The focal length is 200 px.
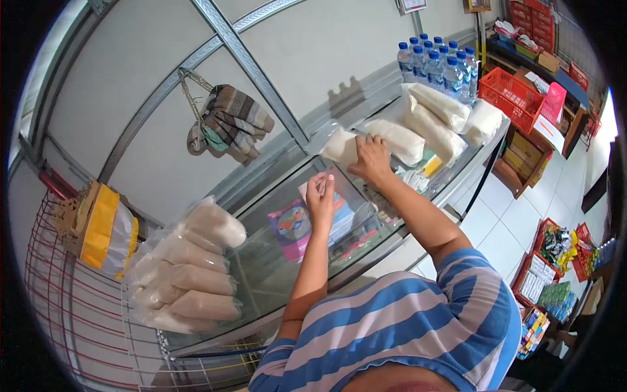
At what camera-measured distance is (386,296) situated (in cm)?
26.9

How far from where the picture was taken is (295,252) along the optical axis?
67.2 centimetres

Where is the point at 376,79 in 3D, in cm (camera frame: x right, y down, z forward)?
(40.0, -70.8, 114.0)

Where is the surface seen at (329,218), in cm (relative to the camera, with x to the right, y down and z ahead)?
(3.0, 6.9, 43.7)

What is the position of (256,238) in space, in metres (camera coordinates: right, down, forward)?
(-0.291, 0.250, 0.938)

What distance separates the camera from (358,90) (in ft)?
4.180

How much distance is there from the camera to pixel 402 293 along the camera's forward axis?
25.9cm

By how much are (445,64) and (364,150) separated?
14.74 inches

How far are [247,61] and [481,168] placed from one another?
6.040 feet

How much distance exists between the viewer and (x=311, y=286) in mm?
393

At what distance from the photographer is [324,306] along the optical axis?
0.311m

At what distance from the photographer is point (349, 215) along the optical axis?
62.4 cm

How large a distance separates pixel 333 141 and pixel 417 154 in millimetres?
253

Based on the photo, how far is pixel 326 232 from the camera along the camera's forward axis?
0.434 m

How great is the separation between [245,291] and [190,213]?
437mm

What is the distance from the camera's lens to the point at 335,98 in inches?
47.63

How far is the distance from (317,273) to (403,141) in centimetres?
39.5

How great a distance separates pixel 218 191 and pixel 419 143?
1215mm
